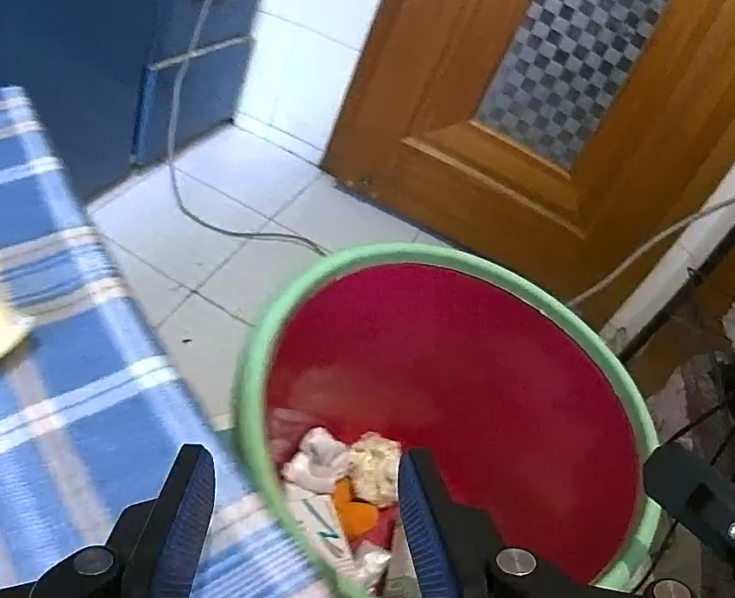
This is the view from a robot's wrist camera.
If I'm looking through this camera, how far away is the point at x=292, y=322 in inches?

11.4 inches.

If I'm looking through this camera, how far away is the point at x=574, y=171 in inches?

44.4 inches.

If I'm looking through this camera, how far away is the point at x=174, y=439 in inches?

7.1 inches.

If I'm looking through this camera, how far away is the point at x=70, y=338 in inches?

7.5 inches.

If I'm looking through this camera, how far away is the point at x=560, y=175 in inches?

44.9 inches.

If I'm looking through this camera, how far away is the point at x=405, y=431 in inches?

18.9 inches.

